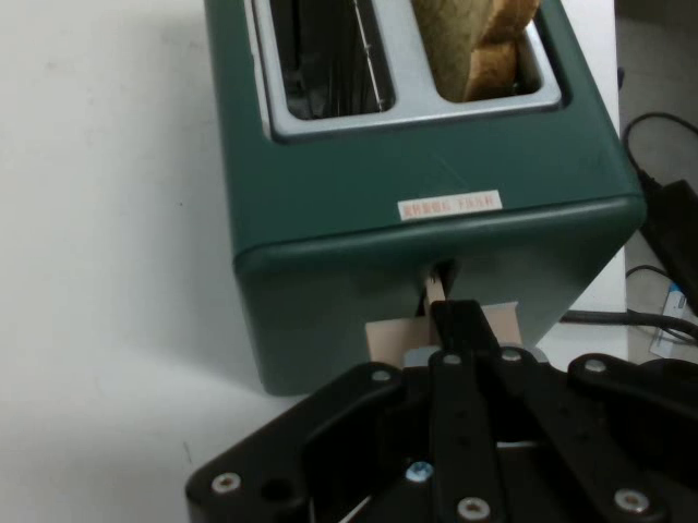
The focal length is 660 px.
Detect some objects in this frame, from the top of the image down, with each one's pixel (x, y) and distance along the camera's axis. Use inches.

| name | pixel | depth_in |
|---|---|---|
| bread slice | [450, 29] | 9.6 |
| bread slice | [493, 69] | 8.8 |
| green toaster | [350, 180] | 7.7 |
| black power adapter | [670, 229] | 39.8 |

